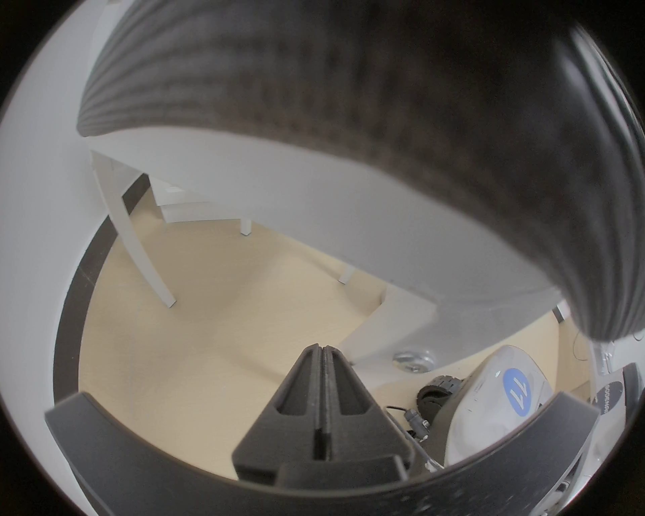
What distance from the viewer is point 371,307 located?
0.567 m

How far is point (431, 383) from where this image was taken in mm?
300

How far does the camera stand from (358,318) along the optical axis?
52.1cm

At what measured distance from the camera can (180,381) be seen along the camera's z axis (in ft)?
0.859
